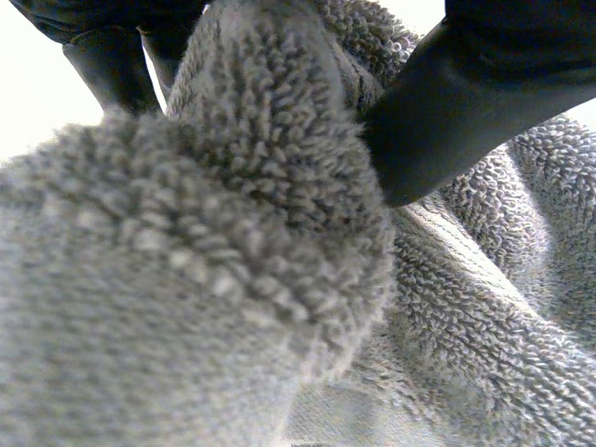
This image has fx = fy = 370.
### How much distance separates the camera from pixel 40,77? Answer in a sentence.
Pixel 40,77 is at a depth of 49.3 cm.

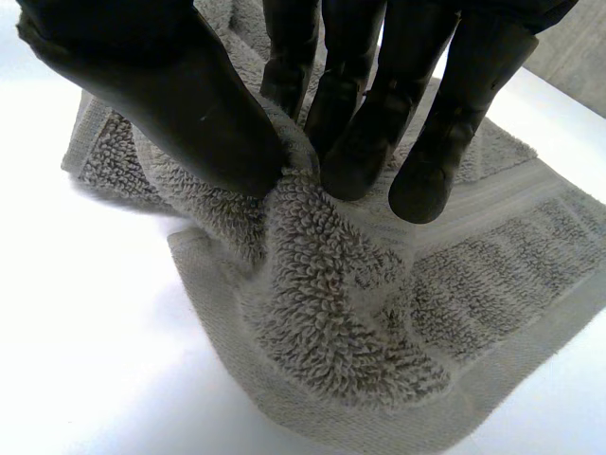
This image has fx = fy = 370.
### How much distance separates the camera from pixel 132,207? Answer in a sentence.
Pixel 132,207 is at a depth of 15.9 cm.

